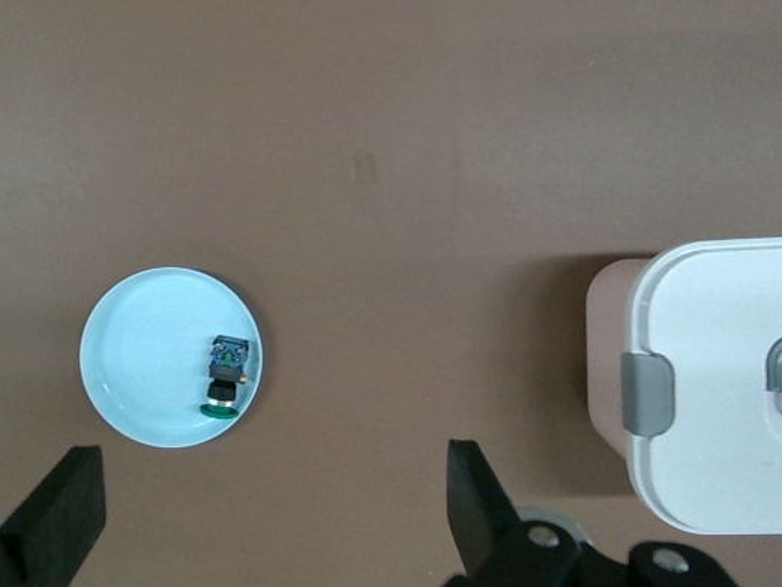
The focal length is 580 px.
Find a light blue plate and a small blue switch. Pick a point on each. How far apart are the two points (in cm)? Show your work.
Light blue plate: pixel (137, 355), depth ≈ 60.4 cm
Small blue switch: pixel (227, 373), depth ≈ 57.6 cm
Gap in the image plane ≈ 9.9 cm
Depth gap = 60.4 - 57.6 = 2.8 cm
Distance = √(gap in the image plane² + depth gap²) = √(9.9² + 2.8²) = 10.3 cm
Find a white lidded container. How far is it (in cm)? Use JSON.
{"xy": [718, 392], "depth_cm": 46.3}
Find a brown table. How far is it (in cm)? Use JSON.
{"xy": [403, 92], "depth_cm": 60.6}
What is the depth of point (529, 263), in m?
0.61
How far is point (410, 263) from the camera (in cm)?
60.8
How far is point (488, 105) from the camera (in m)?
0.61
